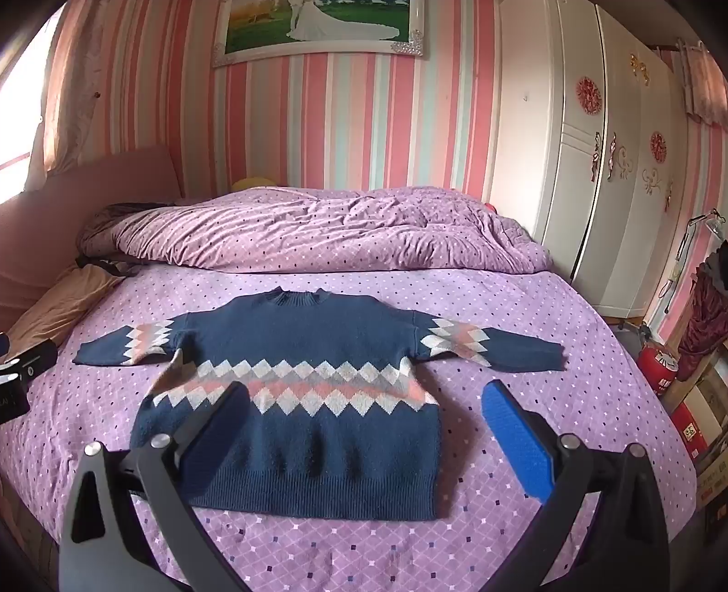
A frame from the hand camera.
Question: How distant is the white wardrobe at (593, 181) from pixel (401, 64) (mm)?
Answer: 1290

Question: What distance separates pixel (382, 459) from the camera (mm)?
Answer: 375

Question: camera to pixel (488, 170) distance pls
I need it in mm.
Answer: 1625

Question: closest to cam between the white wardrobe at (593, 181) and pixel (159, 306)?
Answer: pixel (159, 306)

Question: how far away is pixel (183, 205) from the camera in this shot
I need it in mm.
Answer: 1449

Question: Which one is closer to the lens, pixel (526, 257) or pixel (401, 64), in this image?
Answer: pixel (526, 257)

